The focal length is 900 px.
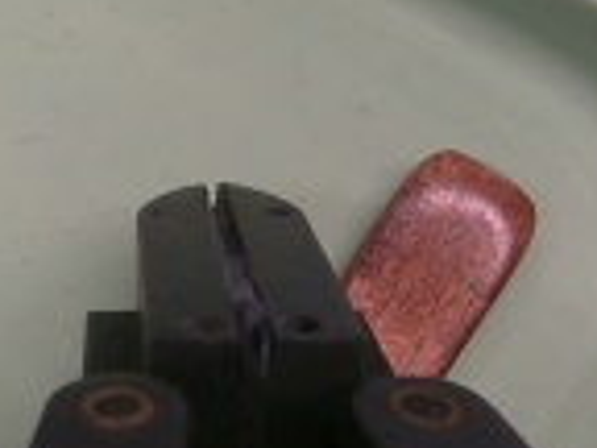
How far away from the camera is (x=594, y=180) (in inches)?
4.70

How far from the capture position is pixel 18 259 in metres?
0.111

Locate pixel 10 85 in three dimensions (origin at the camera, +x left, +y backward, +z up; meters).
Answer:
(0.039, -0.117, 0.019)

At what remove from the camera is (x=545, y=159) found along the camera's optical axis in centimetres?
12.0

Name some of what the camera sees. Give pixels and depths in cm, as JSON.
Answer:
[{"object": "wooden spoon", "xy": [433, 259], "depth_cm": 11.0}]

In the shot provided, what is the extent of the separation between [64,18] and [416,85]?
0.157ft

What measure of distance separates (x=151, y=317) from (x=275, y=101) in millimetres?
50

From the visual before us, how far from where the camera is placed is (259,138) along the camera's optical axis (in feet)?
0.386

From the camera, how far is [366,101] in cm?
12.0

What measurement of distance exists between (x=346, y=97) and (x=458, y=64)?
0.050 feet

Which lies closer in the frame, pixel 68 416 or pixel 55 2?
pixel 68 416

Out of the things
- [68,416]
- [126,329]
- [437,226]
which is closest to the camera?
[68,416]

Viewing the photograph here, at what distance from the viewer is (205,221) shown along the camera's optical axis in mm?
93

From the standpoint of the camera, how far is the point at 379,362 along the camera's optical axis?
0.266ft

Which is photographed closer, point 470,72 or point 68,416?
point 68,416

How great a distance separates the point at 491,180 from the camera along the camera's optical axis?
11.4 centimetres

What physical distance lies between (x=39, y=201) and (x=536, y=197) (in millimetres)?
62

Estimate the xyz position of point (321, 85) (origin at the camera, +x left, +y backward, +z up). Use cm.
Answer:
(-0.3, -12.0, 1.8)
